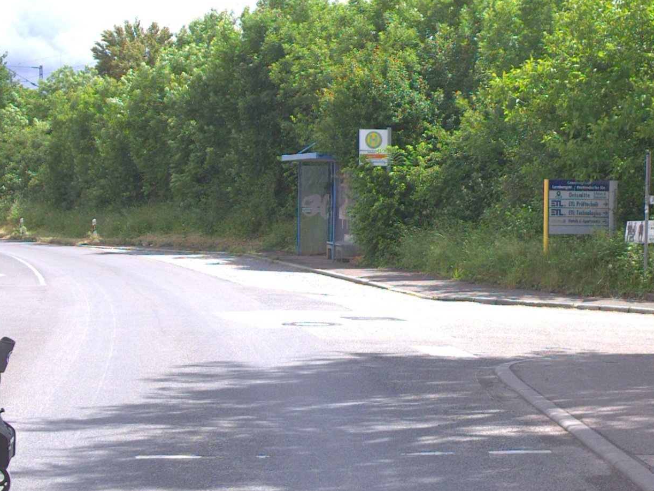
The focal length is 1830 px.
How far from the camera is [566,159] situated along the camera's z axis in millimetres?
37783

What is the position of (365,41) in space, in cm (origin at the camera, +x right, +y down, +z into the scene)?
(107, -558, 5053)

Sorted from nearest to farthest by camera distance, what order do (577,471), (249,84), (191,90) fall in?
(577,471)
(249,84)
(191,90)

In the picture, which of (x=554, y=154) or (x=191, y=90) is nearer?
(x=554, y=154)

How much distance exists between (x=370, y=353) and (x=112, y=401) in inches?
195

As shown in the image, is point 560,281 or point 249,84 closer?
point 560,281

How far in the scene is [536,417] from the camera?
13.0m

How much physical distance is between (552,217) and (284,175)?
81.8ft

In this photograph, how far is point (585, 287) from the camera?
34.3m

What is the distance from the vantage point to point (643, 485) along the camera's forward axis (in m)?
9.79

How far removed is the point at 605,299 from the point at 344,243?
17.5 meters

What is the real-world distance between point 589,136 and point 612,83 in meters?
2.28

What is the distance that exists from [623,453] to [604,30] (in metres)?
25.2

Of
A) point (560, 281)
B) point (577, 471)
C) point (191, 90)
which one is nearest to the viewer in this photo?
point (577, 471)

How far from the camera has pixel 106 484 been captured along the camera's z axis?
392 inches

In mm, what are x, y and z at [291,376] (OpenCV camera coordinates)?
(-315, 1145, 16153)

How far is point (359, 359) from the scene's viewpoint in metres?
18.0

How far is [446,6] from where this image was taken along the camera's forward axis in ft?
161

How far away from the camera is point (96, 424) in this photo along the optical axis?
41.9ft

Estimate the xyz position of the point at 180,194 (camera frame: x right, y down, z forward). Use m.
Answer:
(-6.19, -2.15, 77.39)

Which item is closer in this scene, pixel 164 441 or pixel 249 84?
pixel 164 441

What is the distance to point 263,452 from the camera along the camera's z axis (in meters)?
11.2

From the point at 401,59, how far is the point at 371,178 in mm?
3179
